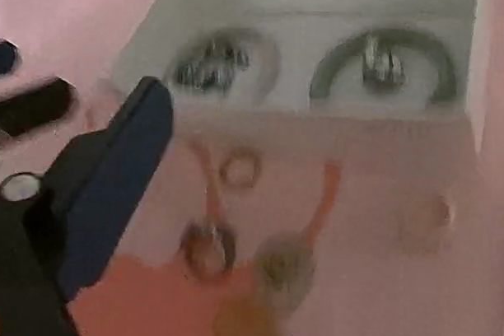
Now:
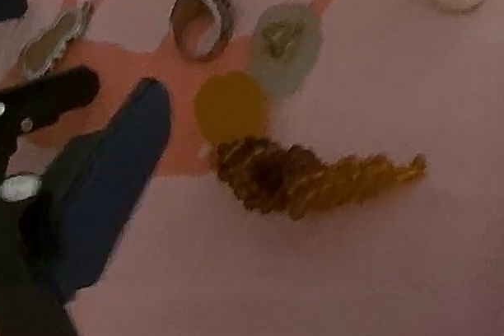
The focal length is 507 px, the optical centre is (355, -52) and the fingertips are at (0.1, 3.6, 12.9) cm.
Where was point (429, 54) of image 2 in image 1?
[406, 281]
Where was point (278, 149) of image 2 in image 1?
out of view
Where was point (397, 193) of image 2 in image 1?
out of view
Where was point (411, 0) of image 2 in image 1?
[389, 231]
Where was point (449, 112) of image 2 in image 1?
[423, 329]
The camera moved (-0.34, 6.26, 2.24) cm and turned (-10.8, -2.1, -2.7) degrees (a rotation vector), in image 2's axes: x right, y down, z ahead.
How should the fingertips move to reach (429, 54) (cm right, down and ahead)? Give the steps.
Same point in image 1: (406, 281)
Lens distortion: too large to triangulate
Depth by eye ≈ 16.2 cm
Right of the camera = (x − centre x) × depth ÷ focal length = (429 − 355) × 16.2 ÷ 507 = 2.4 cm
Down from the camera = (y − centre y) × depth ÷ focal length = (54 − (-52)) × 16.2 ÷ 507 = 3.4 cm
Offset = (right, down, depth) − fingertips = (2.4, 3.4, 16.2) − (0.1, 3.6, 12.9) = (2.3, -0.2, 3.3) cm
Would the fingertips close on that exact spot? no
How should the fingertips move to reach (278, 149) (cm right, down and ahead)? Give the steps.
Same point in image 1: out of view, so can't triangulate
Depth by eye ≈ 13.7 cm
Right of the camera ≈ -2.2 cm
Down from the camera ≈ 5.8 cm
Offset = (right, down, depth) − fingertips = (-2.2, 5.8, 13.7) − (0.1, 3.6, 12.9) = (-2.3, 2.2, 0.8) cm
Would the fingertips close on that exact spot? no
